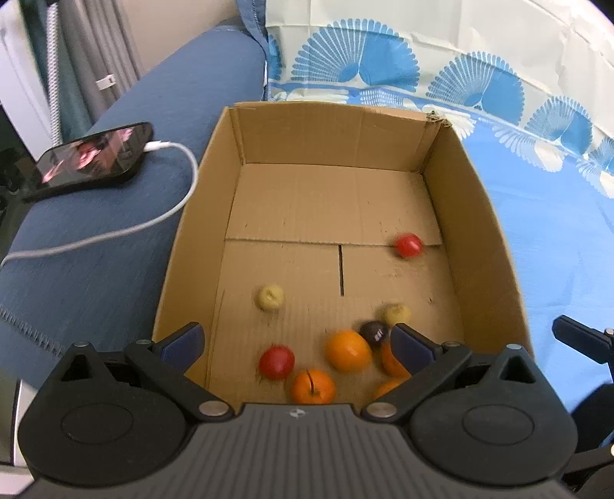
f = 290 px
Report the point-to-point distance between the surface at 144,33 and the surface at 356,279.
A) 94.7 cm B) 170.3 cm
A)
Report the point-to-point distance between the surface at 194,152 and the surface at 239,271.
A) 13.8 cm B) 29.0 cm
A)
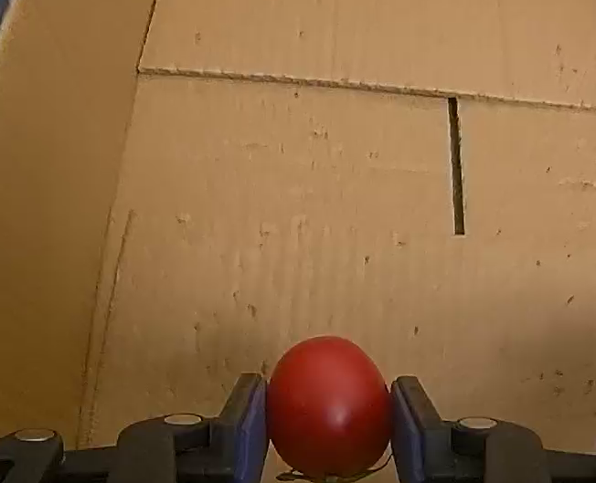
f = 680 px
Report the point-to-point distance between the surface at 139,219 and the surface at 139,397.
A) 3.5 cm B) 6.8 cm
B)
Report the point-to-point distance between the surface at 427,141 and the surface at 143,369.
A) 30.2 cm B) 14.3 cm
B)
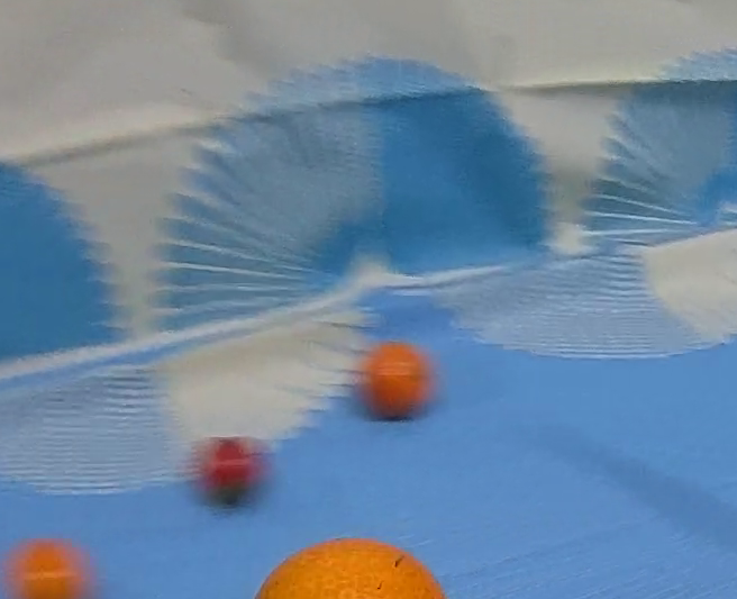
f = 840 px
Report the point-to-point distance between the surface at 692,327 and the surface at 66,559.
A) 18.8 cm B) 5.0 cm C) 9.7 cm D) 36.6 cm
D)
Report the point-to-point distance between the surface at 652,221 and the surface at 25,250.
A) 43.5 cm B) 70.4 cm C) 114.0 cm D) 26.8 cm
A)
